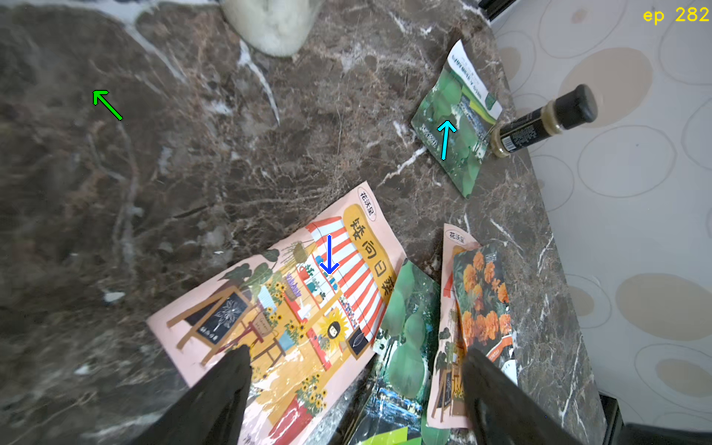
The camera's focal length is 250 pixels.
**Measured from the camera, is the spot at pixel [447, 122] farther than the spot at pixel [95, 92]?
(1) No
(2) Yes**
(2)

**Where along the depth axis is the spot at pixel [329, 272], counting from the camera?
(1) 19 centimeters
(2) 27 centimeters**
(1)

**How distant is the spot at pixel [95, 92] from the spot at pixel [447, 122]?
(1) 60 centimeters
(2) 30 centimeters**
(2)

